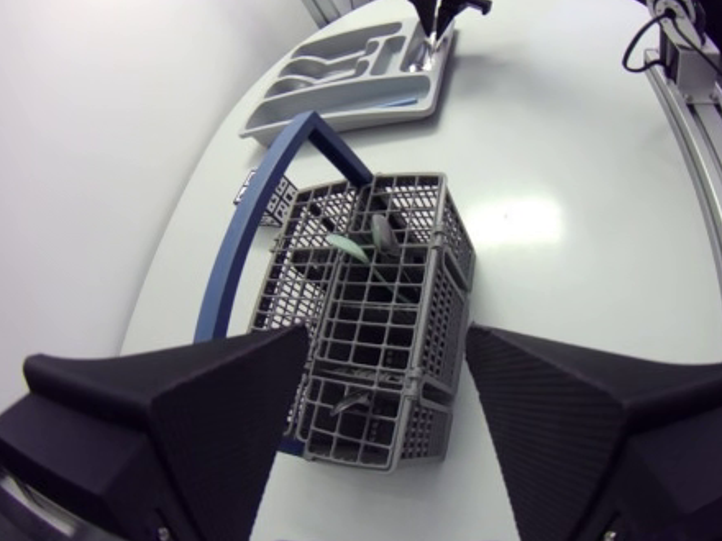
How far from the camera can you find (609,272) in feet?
0.941

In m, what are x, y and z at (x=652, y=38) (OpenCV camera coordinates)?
(0.444, -0.346, 0.352)

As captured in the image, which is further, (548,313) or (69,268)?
(69,268)

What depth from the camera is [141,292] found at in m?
0.646

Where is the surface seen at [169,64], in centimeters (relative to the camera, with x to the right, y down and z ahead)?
(-46.1, -46.7, 69.2)

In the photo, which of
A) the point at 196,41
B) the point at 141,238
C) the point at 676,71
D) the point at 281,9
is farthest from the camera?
the point at 281,9

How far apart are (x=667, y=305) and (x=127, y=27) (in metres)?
1.022

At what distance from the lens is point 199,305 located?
53.7cm

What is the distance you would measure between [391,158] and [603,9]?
19.19 inches

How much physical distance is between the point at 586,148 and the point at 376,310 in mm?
307

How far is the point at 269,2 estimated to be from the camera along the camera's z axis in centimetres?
96.2

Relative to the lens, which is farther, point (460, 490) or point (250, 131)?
point (250, 131)

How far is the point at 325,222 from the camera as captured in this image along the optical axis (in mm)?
321

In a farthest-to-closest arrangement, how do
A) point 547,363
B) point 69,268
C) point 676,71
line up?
point 69,268
point 676,71
point 547,363

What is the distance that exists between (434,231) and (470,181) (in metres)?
0.186

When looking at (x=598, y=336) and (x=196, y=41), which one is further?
(x=196, y=41)

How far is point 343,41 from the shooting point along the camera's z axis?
0.663 meters

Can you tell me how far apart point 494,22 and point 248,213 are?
0.609 metres

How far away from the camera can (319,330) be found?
0.853 feet

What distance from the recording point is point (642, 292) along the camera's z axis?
0.263m

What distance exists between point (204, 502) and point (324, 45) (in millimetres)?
816

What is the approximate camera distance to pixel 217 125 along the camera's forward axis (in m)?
0.843

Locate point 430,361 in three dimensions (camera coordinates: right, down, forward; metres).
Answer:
(0.048, 0.065, 0.253)
